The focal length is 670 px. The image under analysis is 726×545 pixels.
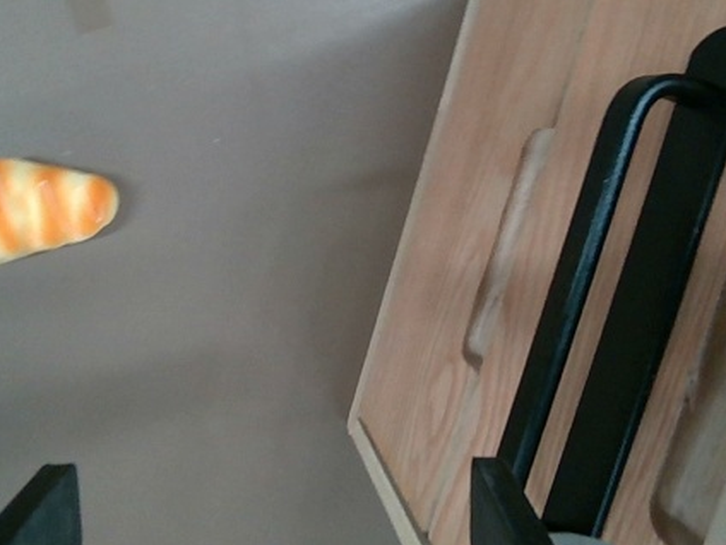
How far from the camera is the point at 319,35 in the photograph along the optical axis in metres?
0.434

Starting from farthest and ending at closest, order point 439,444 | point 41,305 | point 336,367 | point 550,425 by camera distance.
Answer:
point 336,367, point 41,305, point 439,444, point 550,425

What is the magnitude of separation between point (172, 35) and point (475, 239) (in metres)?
0.232

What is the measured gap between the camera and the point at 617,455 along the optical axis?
231mm

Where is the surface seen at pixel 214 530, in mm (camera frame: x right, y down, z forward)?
(-109, 188, 491)

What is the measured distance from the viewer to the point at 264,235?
17.88 inches

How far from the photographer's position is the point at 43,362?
43.5 cm

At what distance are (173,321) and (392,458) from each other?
0.565 feet

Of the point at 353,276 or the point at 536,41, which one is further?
the point at 353,276

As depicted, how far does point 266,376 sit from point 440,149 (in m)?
0.200

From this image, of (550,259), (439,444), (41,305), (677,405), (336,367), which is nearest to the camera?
(677,405)

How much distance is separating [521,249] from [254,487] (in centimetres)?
28.6

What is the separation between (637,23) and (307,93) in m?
0.226

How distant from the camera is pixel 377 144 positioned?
46.1 centimetres

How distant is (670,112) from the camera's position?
0.792ft

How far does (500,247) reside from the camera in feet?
1.105

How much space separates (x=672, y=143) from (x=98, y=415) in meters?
0.389

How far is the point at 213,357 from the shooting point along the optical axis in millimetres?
463

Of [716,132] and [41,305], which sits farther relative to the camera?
[41,305]

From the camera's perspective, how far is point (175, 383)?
460 mm

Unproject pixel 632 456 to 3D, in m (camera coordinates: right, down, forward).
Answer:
(0.089, 0.060, 0.229)

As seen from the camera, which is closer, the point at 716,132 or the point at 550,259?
the point at 716,132

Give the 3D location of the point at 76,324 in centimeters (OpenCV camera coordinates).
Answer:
(-19.2, 3.5, 43.5)
